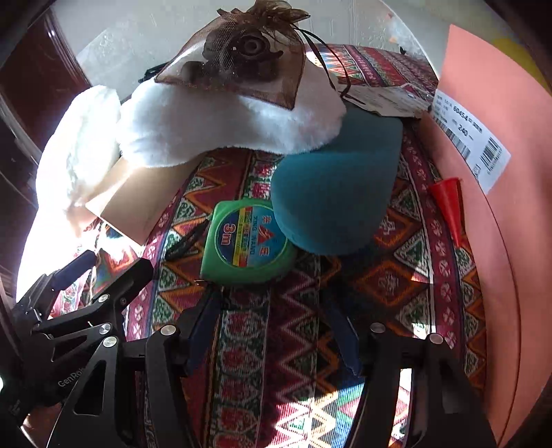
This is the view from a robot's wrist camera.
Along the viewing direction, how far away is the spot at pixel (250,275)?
0.109 metres
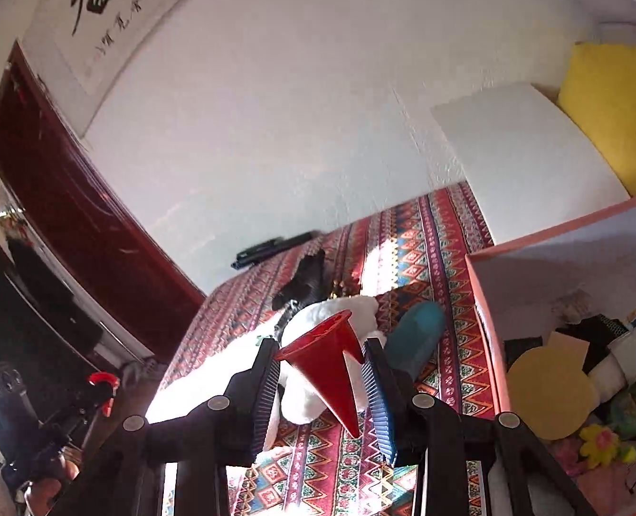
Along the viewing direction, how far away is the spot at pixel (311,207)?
0.875 metres
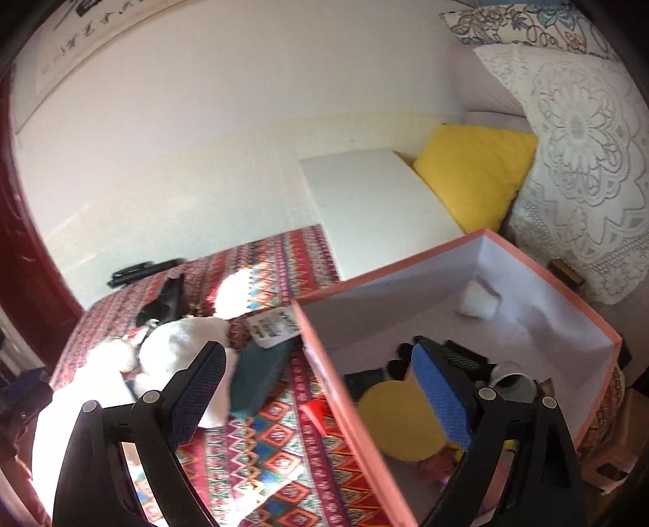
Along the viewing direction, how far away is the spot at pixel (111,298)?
0.621 metres
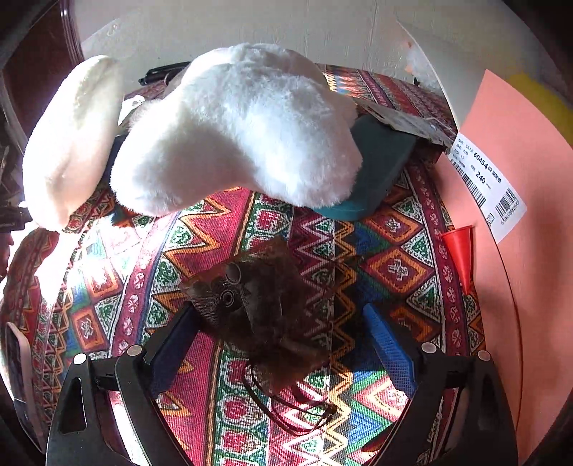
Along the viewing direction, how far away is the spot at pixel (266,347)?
0.100 metres
